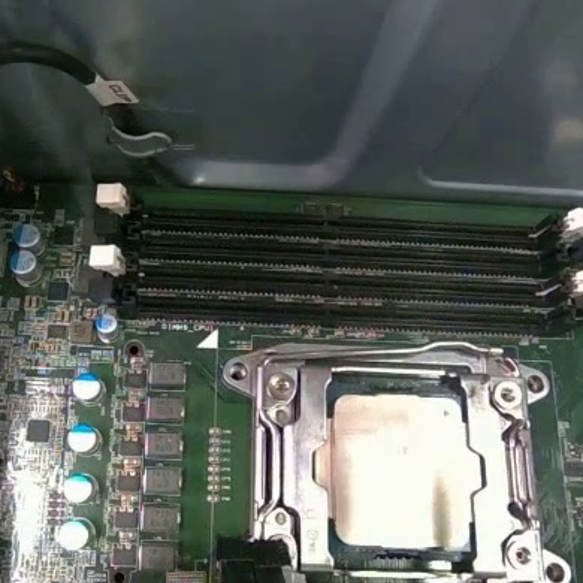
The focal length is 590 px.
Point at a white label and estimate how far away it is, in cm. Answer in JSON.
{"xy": [108, 91], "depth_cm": 16.1}
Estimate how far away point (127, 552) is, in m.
0.17
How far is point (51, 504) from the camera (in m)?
0.17
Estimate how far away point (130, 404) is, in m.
0.18
